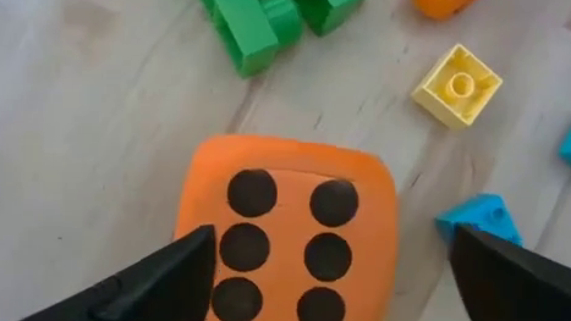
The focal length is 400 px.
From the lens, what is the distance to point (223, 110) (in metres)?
0.219

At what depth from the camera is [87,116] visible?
0.707 ft

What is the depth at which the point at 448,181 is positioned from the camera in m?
0.224

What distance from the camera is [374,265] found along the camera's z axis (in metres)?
0.138

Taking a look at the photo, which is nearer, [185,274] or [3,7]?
[185,274]

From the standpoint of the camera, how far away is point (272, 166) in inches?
5.43

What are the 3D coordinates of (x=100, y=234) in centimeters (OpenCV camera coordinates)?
(-9.8, 4.0, 21.2)

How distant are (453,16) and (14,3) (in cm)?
24.3

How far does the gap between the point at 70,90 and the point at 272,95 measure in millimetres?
108

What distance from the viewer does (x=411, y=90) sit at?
22.6 centimetres

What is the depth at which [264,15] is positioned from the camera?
0.625ft

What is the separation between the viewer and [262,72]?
22.2cm

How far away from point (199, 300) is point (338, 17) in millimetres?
167

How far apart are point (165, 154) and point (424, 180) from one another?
145 millimetres

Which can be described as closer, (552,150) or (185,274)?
(185,274)

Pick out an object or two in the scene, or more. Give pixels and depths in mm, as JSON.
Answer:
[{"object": "orange die", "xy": [287, 245], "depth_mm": 137}]

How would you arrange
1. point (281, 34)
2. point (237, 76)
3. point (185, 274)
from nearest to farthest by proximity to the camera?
point (185, 274), point (281, 34), point (237, 76)

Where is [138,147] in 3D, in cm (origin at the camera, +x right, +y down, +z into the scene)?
(-7.9, -0.7, 21.6)
